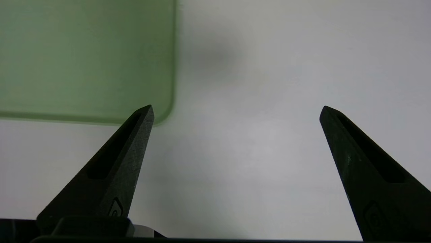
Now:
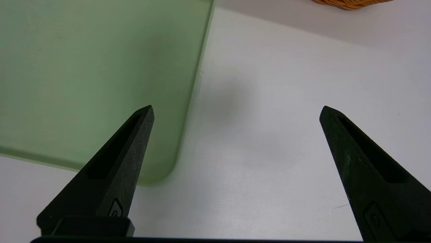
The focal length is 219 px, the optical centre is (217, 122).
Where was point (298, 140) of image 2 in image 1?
[285, 63]
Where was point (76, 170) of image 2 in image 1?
[83, 125]
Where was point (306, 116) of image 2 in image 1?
[291, 36]
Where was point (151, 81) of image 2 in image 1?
[128, 26]
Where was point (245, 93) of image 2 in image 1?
[225, 23]
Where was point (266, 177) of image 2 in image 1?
[257, 103]
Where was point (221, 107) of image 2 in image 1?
[203, 42]
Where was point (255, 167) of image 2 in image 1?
[245, 96]
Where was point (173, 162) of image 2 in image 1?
[167, 104]
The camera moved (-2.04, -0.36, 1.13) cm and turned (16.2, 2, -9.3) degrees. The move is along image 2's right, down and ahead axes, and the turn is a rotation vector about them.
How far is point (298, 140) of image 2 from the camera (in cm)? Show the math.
Match in image 1: (285, 63)
Lens distortion: small
Without the rotation = (285, 63) rotated by (-16.2, -2, 9.3) degrees = (278, 137)
Disparity in x = 278 − 298 = -20 px
Pixels from centre = 278 − 217 = 61 px
Depth = (focal length × move right − pixels from centre × move ahead) ÷ disparity = (219 × (-2.04) − 61 × 1.13) ÷ (-20) = (-446.76 − 68.93) ÷ (-20) = -515.69 ÷ (-20) = 25.8 cm
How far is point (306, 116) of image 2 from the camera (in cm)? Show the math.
Match in image 1: (291, 36)
Lens distortion: small
Without the rotation = (291, 36) rotated by (-16.2, -2, 9.3) degrees = (286, 114)
Disparity in x = 286 − 306 = -20 px
Pixels from centre = 286 − 217 = 69 px
Depth = (focal length × move right − pixels from centre × move ahead) ÷ disparity = (219 × (-2.04) − 69 × 1.13) ÷ (-20) = (-446.76 − 77.97) ÷ (-20) = -524.73 ÷ (-20) = 26.2 cm
